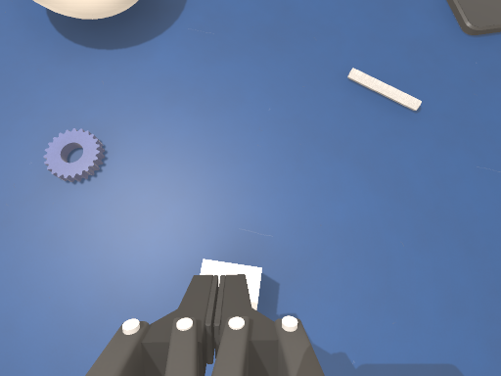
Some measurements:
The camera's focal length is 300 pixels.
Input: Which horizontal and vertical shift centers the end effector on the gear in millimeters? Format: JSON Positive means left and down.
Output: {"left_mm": 114, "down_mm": -40}
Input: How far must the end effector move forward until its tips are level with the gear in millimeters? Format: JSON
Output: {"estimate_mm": 109}
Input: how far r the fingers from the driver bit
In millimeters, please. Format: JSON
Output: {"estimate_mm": 195}
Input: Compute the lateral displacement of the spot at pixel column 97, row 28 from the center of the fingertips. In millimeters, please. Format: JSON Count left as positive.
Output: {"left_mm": 112}
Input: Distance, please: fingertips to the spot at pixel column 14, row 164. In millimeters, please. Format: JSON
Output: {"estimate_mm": 189}
